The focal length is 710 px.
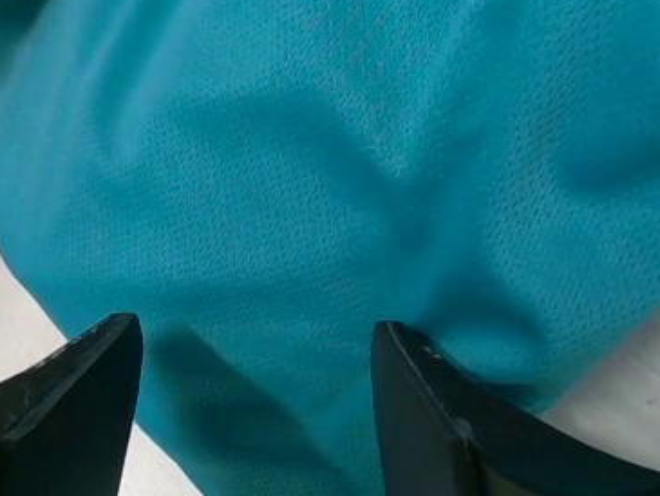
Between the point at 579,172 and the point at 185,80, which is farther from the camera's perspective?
the point at 185,80

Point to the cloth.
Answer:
(259, 359)

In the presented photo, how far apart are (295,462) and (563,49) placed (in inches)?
4.06

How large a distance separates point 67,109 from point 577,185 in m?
0.137

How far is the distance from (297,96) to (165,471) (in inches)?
4.92

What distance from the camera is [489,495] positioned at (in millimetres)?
71

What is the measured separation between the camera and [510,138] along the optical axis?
132 mm

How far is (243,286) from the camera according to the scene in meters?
0.157

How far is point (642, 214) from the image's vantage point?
0.414 ft

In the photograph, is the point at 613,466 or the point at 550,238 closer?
the point at 613,466

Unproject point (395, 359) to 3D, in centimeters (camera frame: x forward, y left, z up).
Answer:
(12.5, -1.1, -2.0)

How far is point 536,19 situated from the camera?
12.7 centimetres

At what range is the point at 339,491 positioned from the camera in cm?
16.0

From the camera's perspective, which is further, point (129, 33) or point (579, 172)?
point (129, 33)

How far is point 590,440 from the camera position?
0.146m

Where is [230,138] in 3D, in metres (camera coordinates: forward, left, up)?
(0.161, 0.023, 0.025)

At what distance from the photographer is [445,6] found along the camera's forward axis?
14.0 centimetres

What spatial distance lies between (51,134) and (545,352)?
0.474 feet
